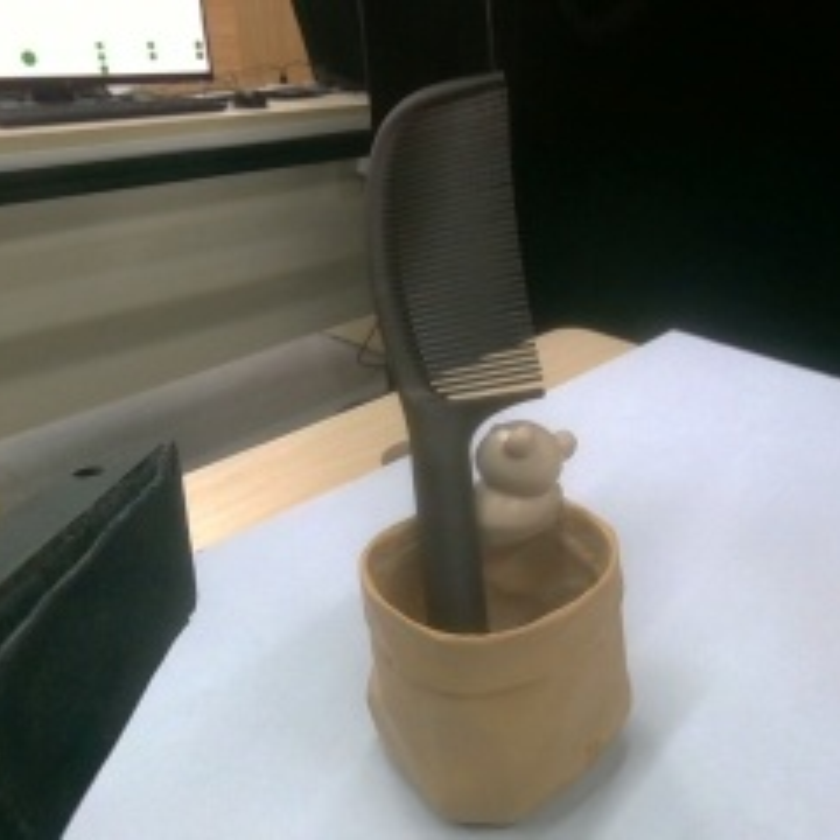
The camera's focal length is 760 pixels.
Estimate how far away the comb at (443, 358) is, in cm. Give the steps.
Real size ≈ 4.3 cm
Endpoints: (389, 365), (532, 347)
Apparent size = √((532 − 389)² + (365 − 347)²) = 144 px
Depth = focal length × real size / apparent size = 760 × 4.3 / 144 = 22.7 cm
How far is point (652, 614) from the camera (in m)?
0.310
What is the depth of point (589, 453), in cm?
42.2
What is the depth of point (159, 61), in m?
1.517
